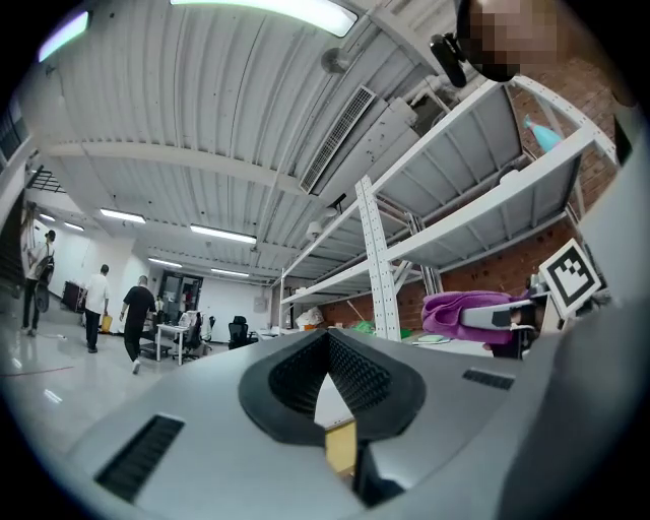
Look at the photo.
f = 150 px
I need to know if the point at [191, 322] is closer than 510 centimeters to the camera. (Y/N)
Y
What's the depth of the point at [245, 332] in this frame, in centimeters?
331.5 centimeters
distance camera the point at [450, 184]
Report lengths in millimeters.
775 millimeters
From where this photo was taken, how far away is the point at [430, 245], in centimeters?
58.1 centimeters
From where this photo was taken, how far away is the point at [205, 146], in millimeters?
1336 millimeters
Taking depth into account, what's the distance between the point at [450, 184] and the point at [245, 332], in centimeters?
446.6 centimeters
